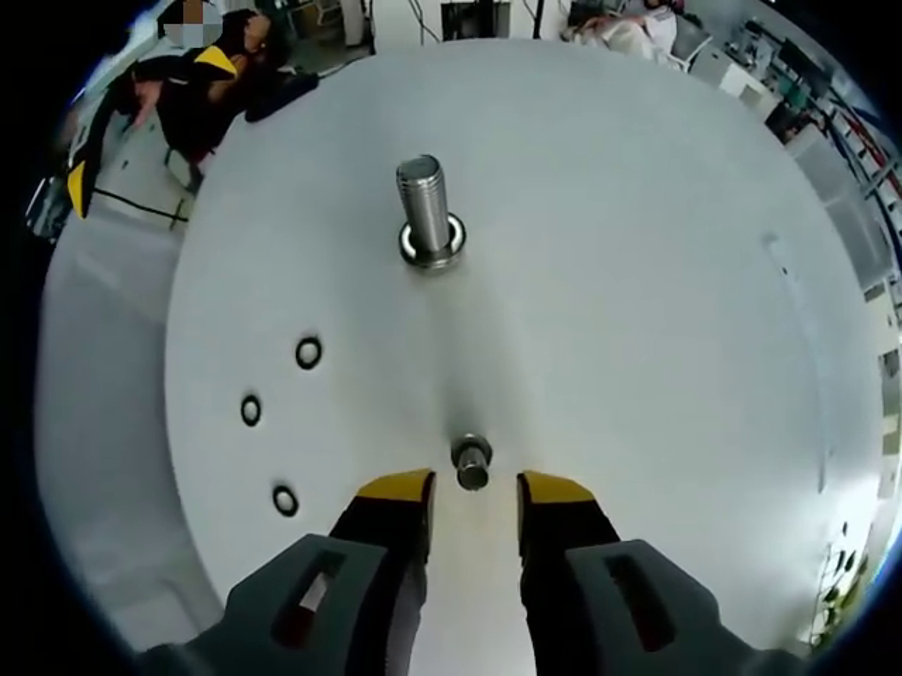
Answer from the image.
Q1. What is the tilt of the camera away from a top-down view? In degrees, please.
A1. 17

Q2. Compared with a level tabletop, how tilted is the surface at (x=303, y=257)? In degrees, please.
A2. 0

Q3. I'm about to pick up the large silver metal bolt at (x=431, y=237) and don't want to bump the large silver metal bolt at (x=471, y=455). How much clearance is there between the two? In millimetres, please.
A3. 81

